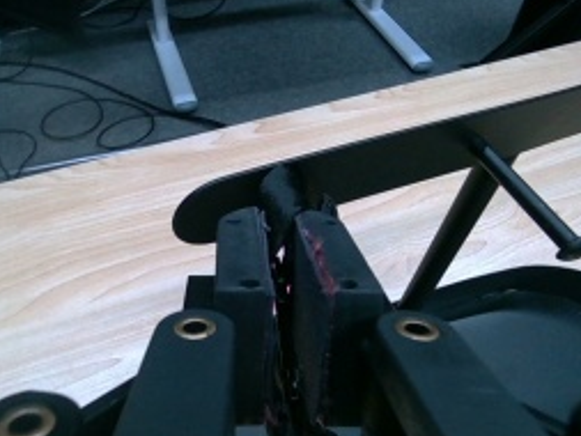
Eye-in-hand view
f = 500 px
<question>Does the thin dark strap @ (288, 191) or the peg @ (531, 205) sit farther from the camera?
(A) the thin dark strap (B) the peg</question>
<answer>(B) the peg</answer>
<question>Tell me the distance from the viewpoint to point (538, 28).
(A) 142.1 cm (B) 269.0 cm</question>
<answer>(A) 142.1 cm</answer>
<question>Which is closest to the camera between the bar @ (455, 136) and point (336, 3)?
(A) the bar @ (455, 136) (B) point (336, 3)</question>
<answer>(A) the bar @ (455, 136)</answer>
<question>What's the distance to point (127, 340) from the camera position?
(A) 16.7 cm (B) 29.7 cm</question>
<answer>(B) 29.7 cm</answer>
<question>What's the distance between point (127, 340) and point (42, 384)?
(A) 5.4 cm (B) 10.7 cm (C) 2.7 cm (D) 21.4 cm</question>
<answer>(A) 5.4 cm</answer>
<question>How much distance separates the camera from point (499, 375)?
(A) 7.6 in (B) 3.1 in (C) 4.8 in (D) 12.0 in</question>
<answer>(D) 12.0 in</answer>
